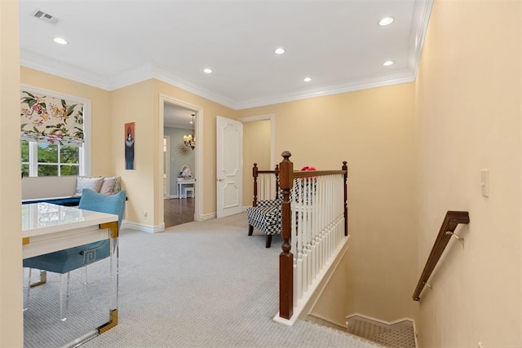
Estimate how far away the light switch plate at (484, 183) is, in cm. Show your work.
Opposite edges: (484, 169), (484, 197)
Real size ≈ 11.4 cm
Size in the image = 197 − 169 = 28 px
Focal length ≈ 240 px
Distance = focal length × real size / size in the image = 240 × 11.4 / 28 = 97.7 cm
